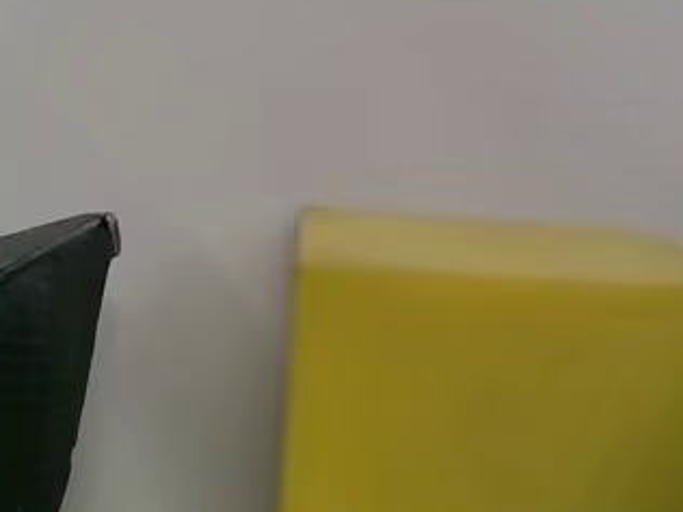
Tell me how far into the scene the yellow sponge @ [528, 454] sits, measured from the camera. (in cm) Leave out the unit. 7.2
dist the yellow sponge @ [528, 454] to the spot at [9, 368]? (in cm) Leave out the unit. 4.4
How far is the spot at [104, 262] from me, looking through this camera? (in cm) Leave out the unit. 9.3
